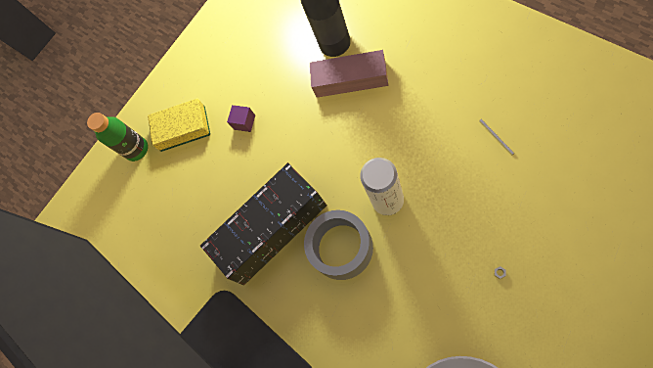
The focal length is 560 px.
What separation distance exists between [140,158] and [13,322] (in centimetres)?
56.5

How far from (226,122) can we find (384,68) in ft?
0.996

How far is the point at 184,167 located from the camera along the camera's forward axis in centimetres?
101.7

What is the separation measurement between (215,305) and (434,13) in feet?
2.086

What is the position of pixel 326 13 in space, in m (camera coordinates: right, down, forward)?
(-0.001, -0.274, 0.902)

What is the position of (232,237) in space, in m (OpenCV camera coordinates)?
(-0.146, 0.082, 0.876)

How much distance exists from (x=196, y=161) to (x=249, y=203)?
18.4 centimetres

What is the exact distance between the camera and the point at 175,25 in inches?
87.06

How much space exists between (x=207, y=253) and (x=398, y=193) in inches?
12.10

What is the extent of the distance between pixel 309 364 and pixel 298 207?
240 mm

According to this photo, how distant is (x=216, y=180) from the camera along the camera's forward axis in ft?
3.266

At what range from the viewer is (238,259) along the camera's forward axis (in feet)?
2.829

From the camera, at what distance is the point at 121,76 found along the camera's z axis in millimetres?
2188

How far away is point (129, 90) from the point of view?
216.0 centimetres

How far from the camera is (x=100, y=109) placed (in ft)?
7.090

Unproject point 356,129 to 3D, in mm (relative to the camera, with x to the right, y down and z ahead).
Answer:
(52, -94, 970)

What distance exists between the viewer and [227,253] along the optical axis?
0.869m

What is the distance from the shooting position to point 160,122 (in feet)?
3.340
